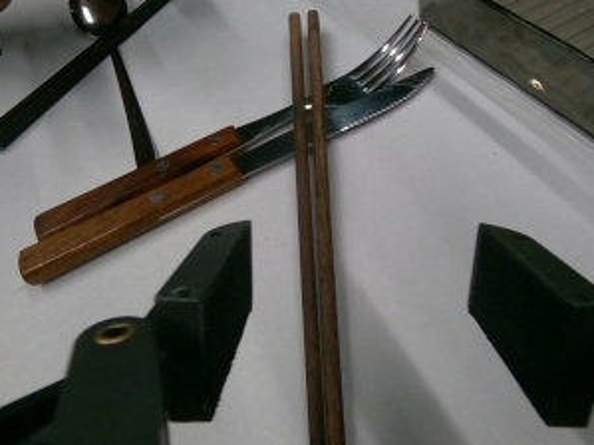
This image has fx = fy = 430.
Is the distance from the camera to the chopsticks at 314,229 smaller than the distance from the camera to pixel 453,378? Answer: no
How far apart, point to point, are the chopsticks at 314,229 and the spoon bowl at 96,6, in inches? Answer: 8.8in
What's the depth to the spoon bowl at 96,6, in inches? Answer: 11.1in
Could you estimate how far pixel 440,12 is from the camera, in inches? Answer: 8.5in
